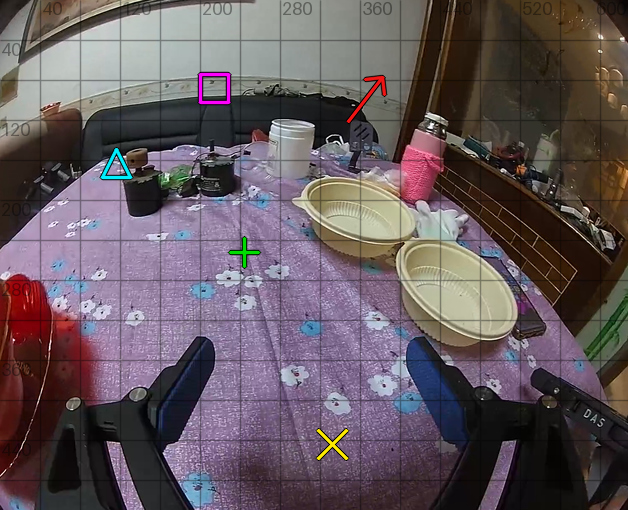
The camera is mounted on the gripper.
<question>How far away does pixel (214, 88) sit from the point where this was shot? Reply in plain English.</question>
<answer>From the viewpoint of this photo, pixel (214, 88) is 127.7 centimetres away.</answer>
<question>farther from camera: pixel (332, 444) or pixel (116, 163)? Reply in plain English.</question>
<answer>Of pixel (332, 444) and pixel (116, 163), the camera is farther from pixel (116, 163).</answer>
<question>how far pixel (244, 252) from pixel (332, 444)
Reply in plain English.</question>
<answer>The distance from pixel (244, 252) to pixel (332, 444) is 20.9 centimetres.</answer>
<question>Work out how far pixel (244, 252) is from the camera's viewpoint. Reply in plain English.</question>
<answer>The distance between the lens and pixel (244, 252) is 27.7 centimetres.</answer>
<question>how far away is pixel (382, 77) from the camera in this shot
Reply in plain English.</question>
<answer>The scene depth at pixel (382, 77) is 147.5 centimetres.</answer>
